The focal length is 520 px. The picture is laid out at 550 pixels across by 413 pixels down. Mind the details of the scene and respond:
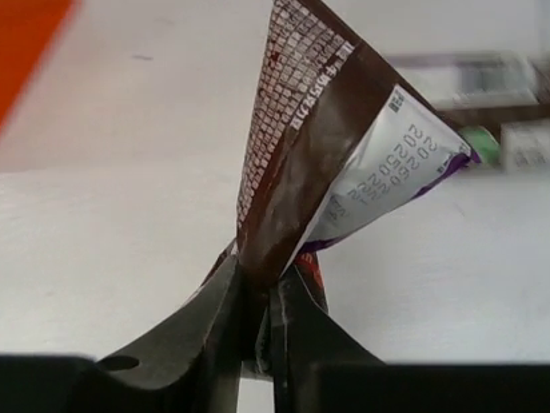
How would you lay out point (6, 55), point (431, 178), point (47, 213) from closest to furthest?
point (431, 178), point (6, 55), point (47, 213)

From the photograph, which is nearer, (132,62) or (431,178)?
(431,178)

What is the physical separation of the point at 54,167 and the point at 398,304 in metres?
0.187

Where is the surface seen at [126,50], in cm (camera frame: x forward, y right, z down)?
(25.9, -7.4, -7.7)

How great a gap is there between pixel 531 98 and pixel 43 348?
0.270 metres

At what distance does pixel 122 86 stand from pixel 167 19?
40mm

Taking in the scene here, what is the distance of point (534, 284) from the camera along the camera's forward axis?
0.241 meters

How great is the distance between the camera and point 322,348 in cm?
8.2

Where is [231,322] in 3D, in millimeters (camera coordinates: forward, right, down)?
(110, -9, 24)

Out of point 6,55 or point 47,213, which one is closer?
point 6,55

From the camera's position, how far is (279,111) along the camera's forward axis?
0.394 ft

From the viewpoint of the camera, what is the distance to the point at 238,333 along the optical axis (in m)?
0.122

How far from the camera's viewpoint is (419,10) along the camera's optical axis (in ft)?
0.779

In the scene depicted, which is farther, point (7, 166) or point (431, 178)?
point (7, 166)

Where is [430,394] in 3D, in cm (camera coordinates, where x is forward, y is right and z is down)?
(3.2, 1.0, 1.2)

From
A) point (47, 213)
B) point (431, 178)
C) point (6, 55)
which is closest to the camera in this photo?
point (431, 178)

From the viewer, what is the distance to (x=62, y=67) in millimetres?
265

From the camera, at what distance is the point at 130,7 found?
0.257 metres

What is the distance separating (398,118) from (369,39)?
0.143 meters

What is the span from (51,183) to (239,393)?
145 mm

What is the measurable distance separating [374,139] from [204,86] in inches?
6.25

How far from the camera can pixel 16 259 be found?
27.8 centimetres

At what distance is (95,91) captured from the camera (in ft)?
0.864
